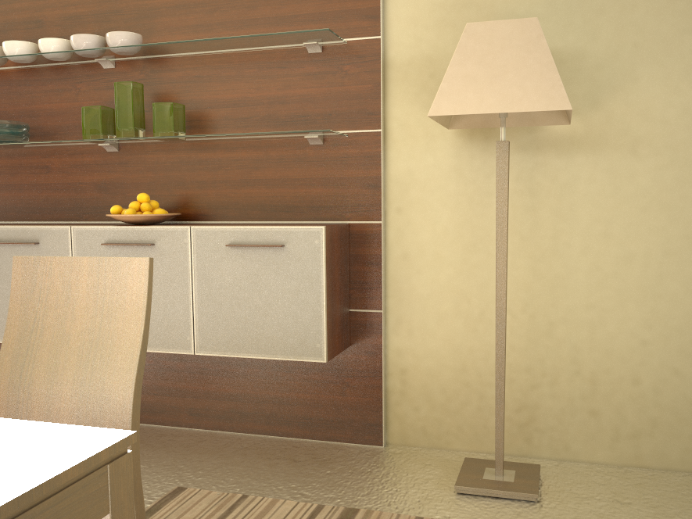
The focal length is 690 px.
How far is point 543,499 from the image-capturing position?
263cm

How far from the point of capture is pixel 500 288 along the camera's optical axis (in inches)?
106

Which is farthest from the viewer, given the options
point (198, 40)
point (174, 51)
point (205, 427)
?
point (205, 427)

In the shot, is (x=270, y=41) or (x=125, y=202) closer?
(x=270, y=41)

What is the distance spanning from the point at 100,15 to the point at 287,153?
3.95 ft

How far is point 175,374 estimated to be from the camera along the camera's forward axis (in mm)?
3493

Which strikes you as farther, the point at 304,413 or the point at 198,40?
the point at 304,413

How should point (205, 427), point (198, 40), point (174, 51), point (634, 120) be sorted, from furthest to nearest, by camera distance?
point (205, 427), point (174, 51), point (198, 40), point (634, 120)

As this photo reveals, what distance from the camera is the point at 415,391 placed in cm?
317

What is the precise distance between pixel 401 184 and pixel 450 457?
124cm

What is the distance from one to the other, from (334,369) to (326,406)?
0.60ft

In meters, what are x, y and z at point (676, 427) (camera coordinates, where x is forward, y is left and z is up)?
(2.86, -1.37, -0.70)

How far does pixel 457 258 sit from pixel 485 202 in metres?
0.28

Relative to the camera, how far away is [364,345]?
319 cm

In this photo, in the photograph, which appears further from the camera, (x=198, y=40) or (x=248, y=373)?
(x=248, y=373)

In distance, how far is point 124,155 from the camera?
347 centimetres

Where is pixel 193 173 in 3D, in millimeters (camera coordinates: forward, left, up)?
(3370, 738, 418)

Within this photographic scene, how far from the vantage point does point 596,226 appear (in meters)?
2.89

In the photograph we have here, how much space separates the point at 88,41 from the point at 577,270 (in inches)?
95.8

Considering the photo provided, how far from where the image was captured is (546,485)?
108 inches

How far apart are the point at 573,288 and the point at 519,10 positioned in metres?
1.19

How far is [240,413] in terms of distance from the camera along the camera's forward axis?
134 inches

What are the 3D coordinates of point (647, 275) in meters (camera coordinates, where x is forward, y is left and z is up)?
(2.84, -1.24, -0.07)
